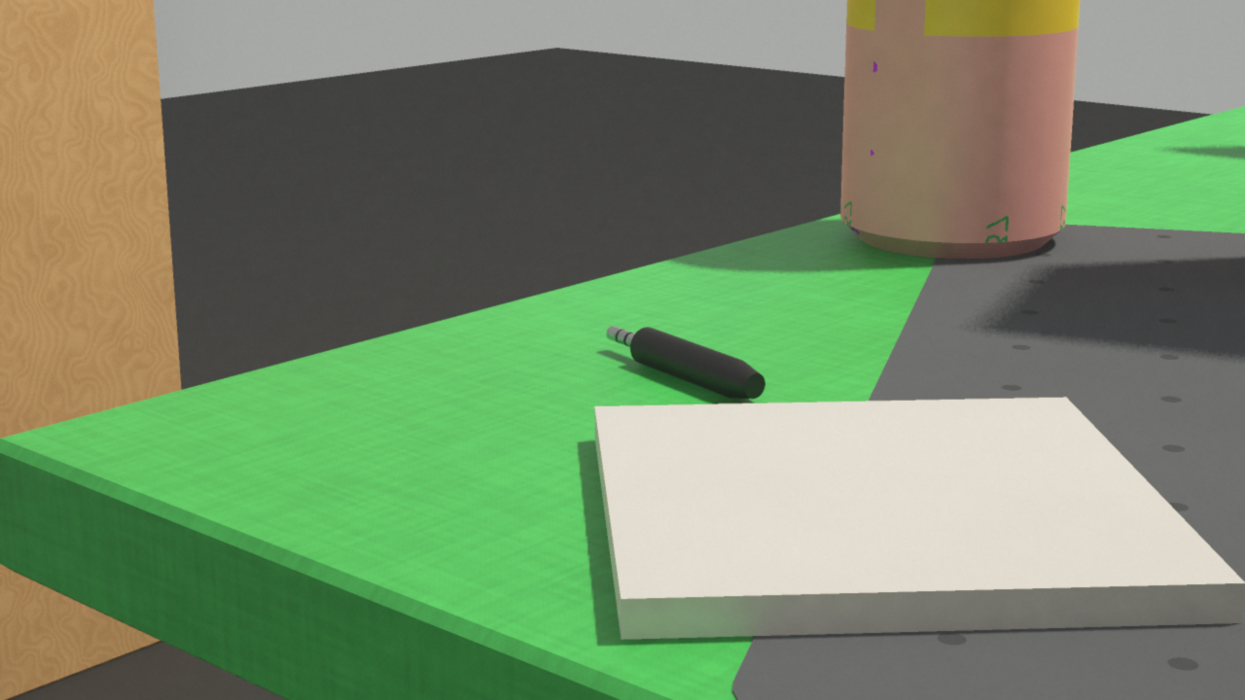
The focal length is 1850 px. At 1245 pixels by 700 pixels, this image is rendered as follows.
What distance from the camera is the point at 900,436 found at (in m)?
0.358

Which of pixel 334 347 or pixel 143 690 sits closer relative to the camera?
pixel 143 690

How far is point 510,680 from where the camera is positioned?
0.939ft

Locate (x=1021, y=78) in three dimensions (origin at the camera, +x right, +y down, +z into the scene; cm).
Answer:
(11.2, -7.6, 51.6)

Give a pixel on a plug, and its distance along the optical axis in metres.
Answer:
(691, 362), 0.411 metres

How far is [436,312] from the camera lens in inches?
120.48

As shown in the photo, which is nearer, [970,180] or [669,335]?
[669,335]

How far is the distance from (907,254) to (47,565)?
26.8 centimetres

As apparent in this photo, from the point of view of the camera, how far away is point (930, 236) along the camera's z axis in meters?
0.529

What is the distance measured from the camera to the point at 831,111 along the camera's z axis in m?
5.199

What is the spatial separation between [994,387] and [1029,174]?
0.132m

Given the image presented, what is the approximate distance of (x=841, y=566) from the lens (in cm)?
29.5

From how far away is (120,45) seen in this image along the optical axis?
1666 millimetres

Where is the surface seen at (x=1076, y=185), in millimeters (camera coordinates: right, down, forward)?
(158, -58, 645)

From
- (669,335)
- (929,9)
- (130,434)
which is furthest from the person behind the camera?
(929,9)

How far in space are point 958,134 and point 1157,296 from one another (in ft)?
0.236

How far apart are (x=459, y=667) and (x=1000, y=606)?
0.086 m

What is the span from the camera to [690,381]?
0.414 metres
